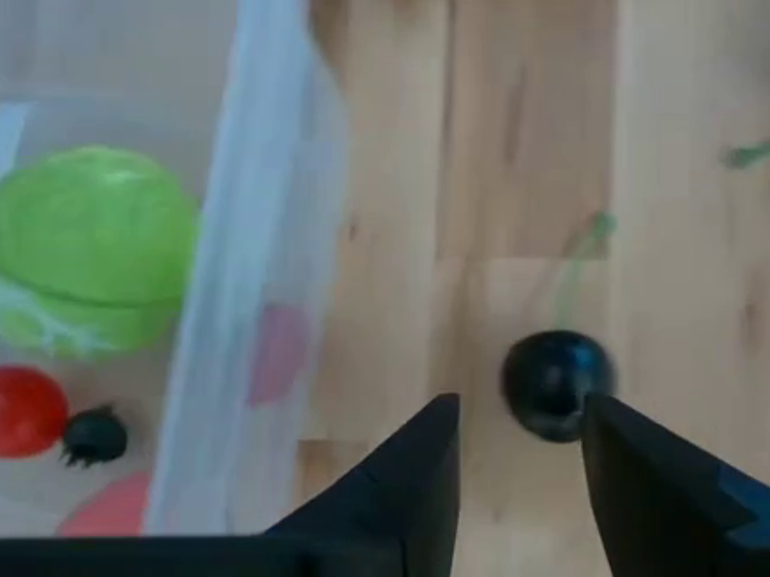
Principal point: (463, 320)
How would the fingertips need to move, in cm along the camera axes x right, y down, z forward, to reach the dark berry? Give x, y, z.
Answer: (0.7, -0.5, 1.4)
